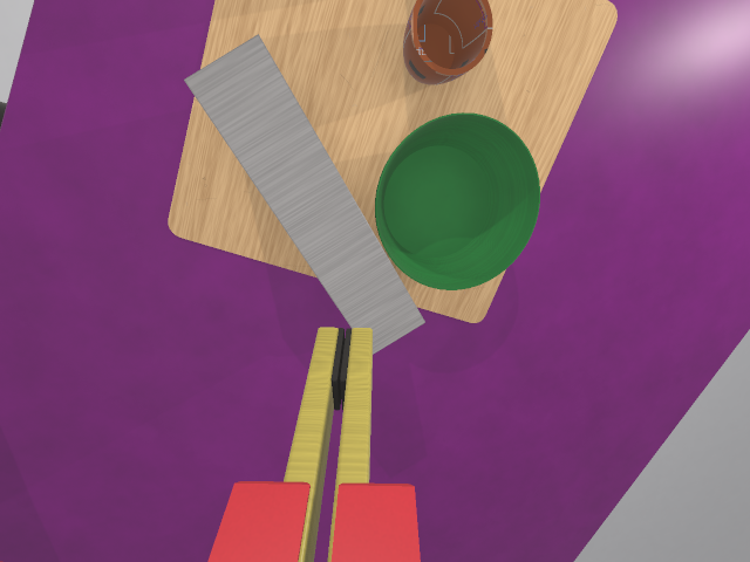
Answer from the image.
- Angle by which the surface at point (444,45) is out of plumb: 90 deg
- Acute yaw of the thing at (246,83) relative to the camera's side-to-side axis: 60 deg
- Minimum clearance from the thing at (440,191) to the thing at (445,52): 3 centimeters
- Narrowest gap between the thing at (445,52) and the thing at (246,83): 11 centimeters
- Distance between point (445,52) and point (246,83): 21 centimeters
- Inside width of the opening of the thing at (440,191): 15 centimeters
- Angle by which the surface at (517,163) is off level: 78 deg
